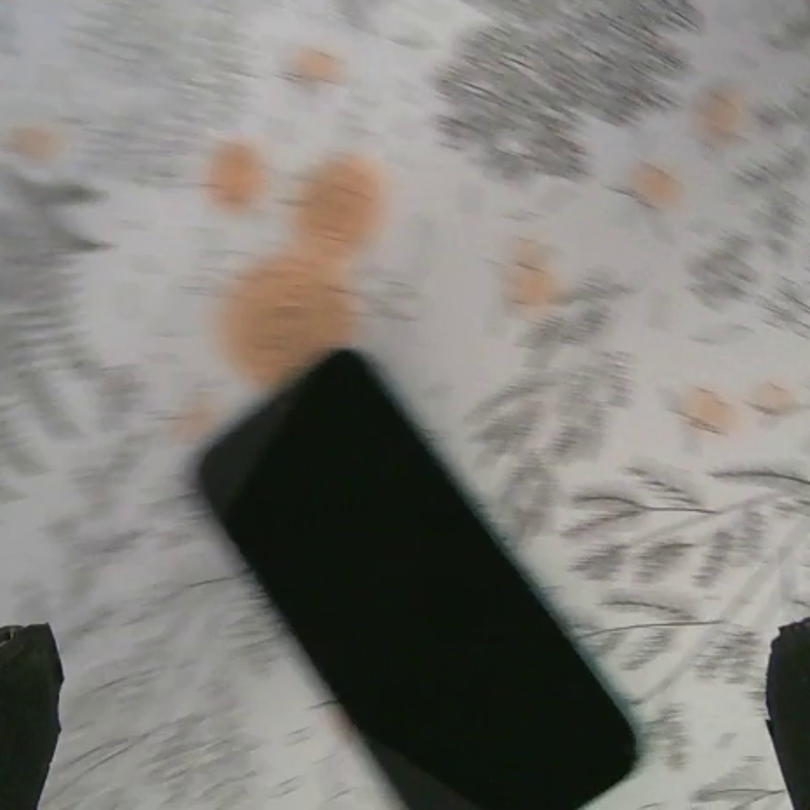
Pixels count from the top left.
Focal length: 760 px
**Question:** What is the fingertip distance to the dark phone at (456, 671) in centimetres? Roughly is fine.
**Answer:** 13

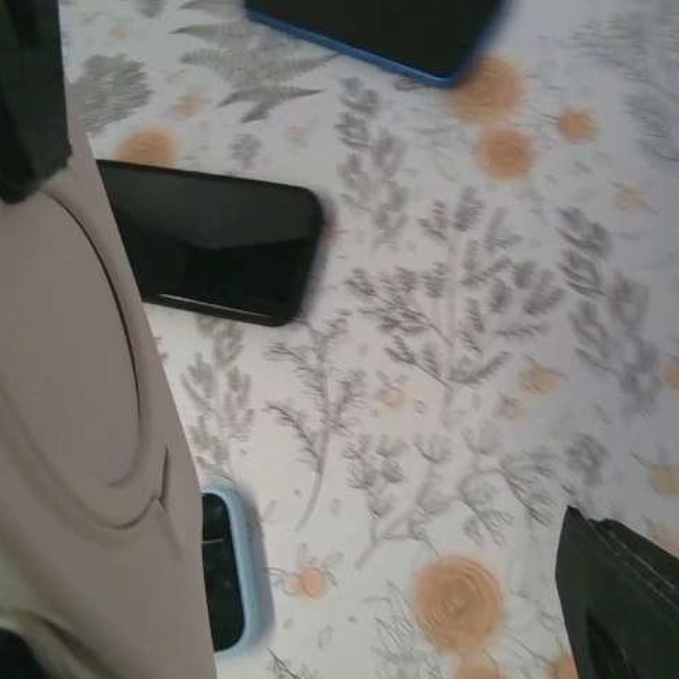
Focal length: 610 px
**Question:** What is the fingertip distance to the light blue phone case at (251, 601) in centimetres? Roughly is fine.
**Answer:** 21

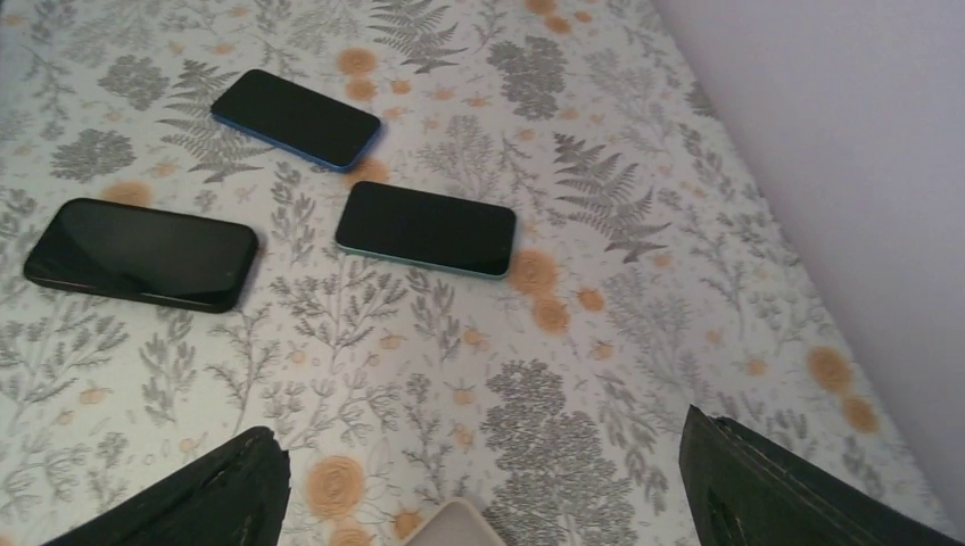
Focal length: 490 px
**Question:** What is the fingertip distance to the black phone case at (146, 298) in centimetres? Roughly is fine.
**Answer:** 37

